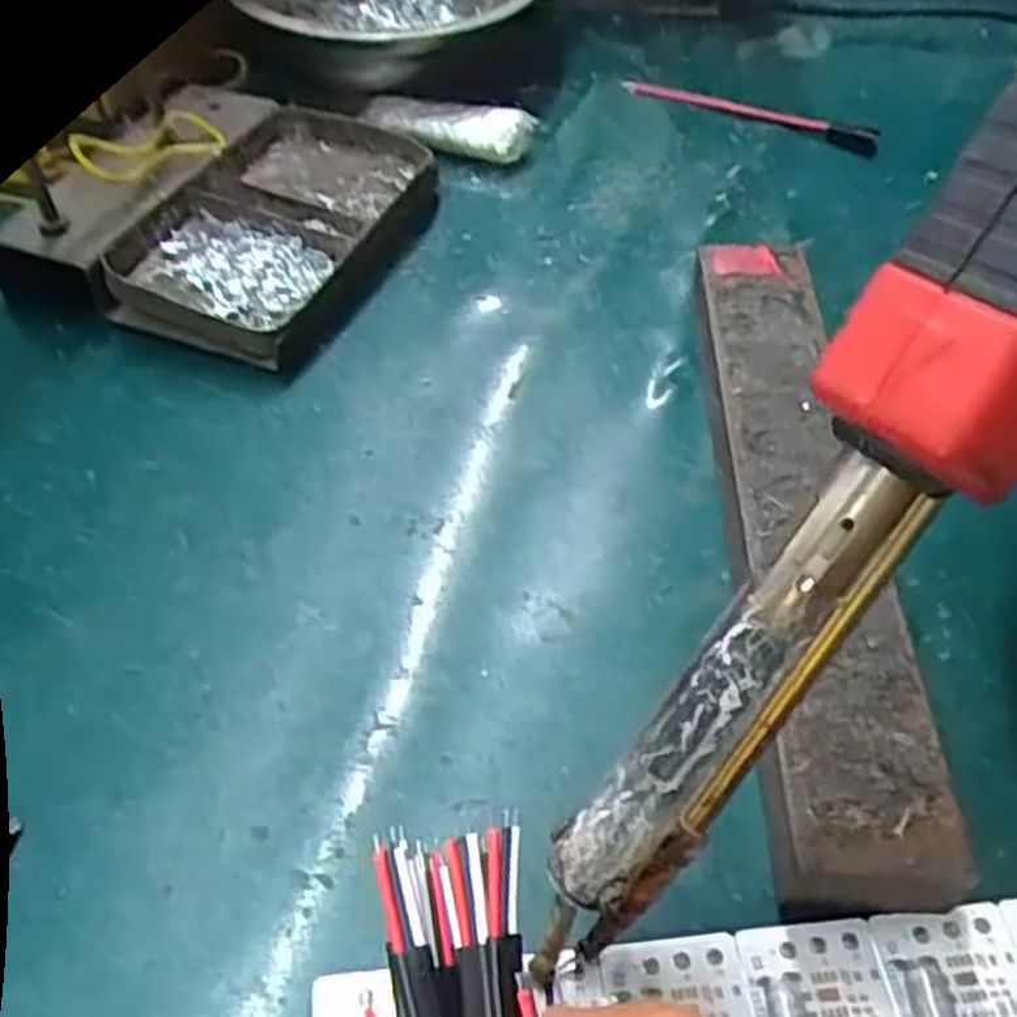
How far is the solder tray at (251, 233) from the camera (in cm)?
32.0
